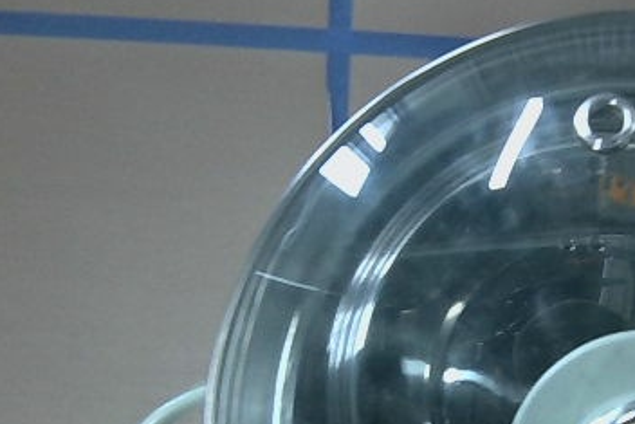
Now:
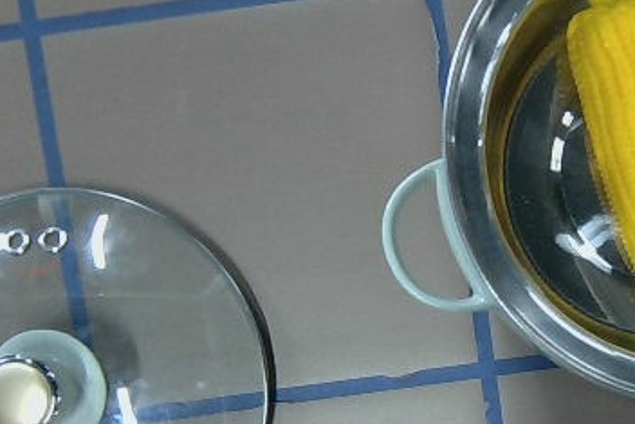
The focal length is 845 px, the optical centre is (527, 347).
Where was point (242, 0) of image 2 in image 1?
[80, 29]
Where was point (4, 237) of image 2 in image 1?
out of view
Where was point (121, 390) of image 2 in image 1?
out of view
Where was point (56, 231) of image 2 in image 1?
out of view
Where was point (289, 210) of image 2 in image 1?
[102, 317]
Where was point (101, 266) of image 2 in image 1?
out of view
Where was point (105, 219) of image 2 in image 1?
out of view
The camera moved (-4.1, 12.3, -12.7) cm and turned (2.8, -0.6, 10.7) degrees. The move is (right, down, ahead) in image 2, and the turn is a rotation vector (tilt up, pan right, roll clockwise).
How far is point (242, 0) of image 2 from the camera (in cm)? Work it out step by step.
Match in image 1: (80, 29)
Lens distortion: small
Corrected for the turn = (80, 29) rotated by (-2.8, 0.6, -10.7) degrees = (51, 162)
Disparity in x = 51 - 242 = -191 px
Pixels from centre = 51 - 527 = -476 px
Depth = (focal length * move right - pixels from centre * move ahead) / disparity = (845 * (-4.1) - (-476) * (-12.7)) / (-191) = (-3464.5 - 6045.2) / (-191) = -9509.7 / (-191) = 49.8 cm
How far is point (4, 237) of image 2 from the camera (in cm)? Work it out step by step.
Match in image 1: out of view, so can't triangulate
Estimated depth ~ 50.3 cm
